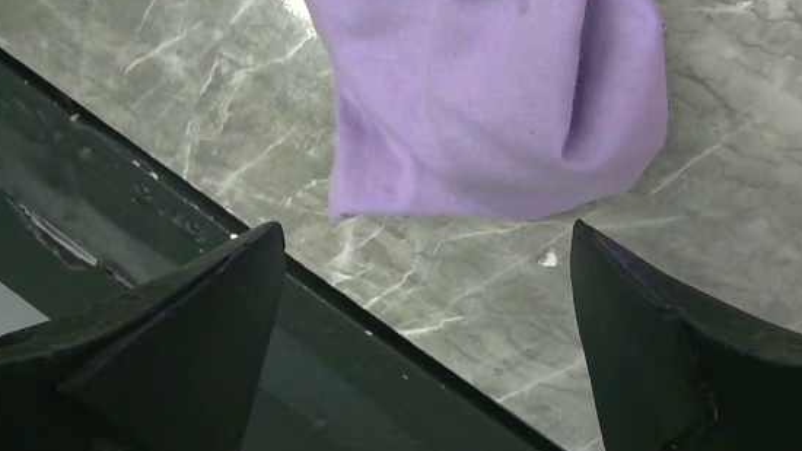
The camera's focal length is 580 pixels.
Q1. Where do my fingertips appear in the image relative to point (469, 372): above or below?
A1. above

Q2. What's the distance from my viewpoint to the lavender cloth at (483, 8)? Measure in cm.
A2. 16.6 cm

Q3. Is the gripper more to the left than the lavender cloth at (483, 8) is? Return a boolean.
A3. true

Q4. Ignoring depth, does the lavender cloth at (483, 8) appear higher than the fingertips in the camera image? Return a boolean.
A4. true

